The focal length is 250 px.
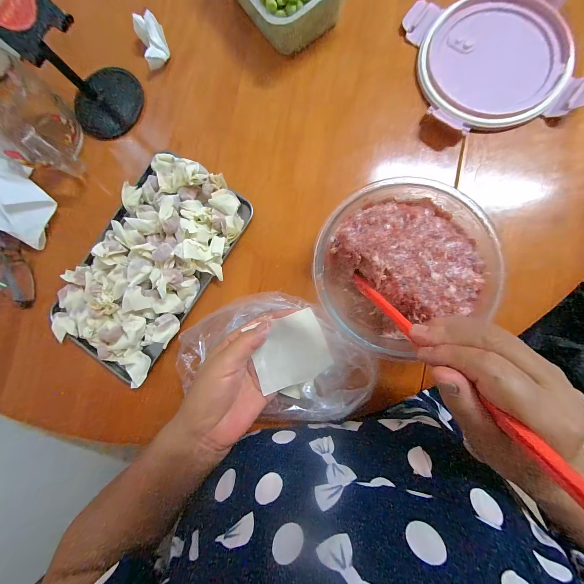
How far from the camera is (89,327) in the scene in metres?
0.303

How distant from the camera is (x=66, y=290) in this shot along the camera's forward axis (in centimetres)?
32.1

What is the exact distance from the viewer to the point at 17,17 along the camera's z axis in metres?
0.243

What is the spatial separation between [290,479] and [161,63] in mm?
512

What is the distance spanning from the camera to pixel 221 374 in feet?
0.714

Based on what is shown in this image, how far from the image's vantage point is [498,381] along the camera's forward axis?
0.475 feet

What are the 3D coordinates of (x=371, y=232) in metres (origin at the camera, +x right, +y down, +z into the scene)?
(0.079, -0.058, 0.250)

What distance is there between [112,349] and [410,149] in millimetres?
438

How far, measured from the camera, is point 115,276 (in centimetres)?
29.2

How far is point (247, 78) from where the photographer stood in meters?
0.335

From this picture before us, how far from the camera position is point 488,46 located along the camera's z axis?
0.302 m

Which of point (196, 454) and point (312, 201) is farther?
point (312, 201)

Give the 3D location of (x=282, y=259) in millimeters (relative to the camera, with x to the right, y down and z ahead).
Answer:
(-12, -40, 312)

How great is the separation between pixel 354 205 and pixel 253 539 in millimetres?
293

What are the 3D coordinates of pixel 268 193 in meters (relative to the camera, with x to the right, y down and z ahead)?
(-0.029, -0.123, 0.316)

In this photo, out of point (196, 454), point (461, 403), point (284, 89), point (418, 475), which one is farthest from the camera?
point (284, 89)

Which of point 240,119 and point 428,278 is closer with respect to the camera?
point 428,278

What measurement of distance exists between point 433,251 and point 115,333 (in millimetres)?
358

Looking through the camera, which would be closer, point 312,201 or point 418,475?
point 418,475

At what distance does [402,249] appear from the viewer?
0.792ft

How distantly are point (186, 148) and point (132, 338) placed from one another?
248 mm

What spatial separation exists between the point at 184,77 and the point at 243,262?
0.888ft

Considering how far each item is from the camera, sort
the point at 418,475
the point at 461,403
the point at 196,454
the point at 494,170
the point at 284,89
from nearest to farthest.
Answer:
1. the point at 461,403
2. the point at 418,475
3. the point at 196,454
4. the point at 494,170
5. the point at 284,89
